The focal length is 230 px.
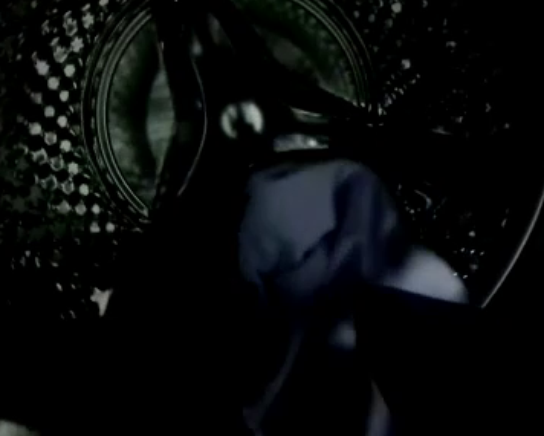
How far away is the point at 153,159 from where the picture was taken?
0.364 m

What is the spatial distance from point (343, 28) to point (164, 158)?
1.289 feet

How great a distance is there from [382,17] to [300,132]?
0.247 metres

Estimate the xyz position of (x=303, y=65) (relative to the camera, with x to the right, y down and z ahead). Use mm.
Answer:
(47, -257, 333)

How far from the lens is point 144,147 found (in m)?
0.354

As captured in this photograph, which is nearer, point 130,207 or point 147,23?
point 147,23

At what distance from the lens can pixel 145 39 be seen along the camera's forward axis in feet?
0.895

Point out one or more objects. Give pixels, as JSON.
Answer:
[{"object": "cloth", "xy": [312, 228]}, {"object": "perforated drum", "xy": [45, 84]}]

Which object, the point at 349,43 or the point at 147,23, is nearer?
the point at 147,23

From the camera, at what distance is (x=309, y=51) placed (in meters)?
0.328

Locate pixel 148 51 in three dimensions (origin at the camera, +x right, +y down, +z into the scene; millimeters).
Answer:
(-200, -246, 284)

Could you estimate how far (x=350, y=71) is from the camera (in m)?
0.366

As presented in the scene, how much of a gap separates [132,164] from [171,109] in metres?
0.117

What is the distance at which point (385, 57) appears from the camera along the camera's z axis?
0.307 metres

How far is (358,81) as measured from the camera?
37.7 cm

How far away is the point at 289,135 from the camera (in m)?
0.411

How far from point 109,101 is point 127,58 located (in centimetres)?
7.4
